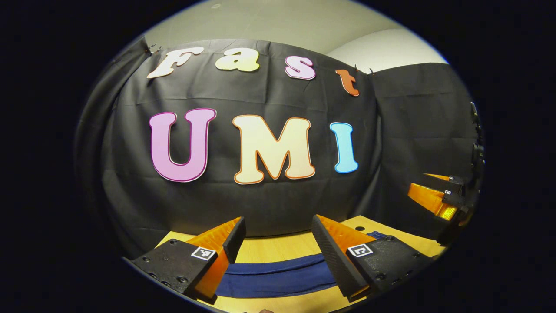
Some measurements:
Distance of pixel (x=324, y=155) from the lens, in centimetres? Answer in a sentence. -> The camera is separated from pixel (x=324, y=155) by 30 cm.
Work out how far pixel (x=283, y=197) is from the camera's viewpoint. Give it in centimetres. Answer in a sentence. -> The z-distance from the camera to pixel (x=283, y=197) is 27 cm.
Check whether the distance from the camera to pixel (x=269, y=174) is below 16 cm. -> no
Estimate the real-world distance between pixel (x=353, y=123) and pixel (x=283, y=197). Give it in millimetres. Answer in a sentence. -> The vector from pixel (x=353, y=123) to pixel (x=283, y=197) has a length of 285 mm.
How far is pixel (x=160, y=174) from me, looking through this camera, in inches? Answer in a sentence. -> Seen from the camera, pixel (x=160, y=174) lies at a depth of 7 in.
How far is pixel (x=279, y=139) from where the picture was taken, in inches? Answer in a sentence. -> The camera is separated from pixel (x=279, y=139) by 10 in.
